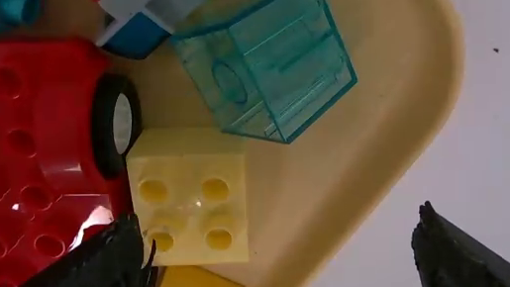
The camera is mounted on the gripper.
Operator: Distance, please: fingertips to the pale yellow block seen at (186,172). Reply in plain English.
Robot: 2.9cm.
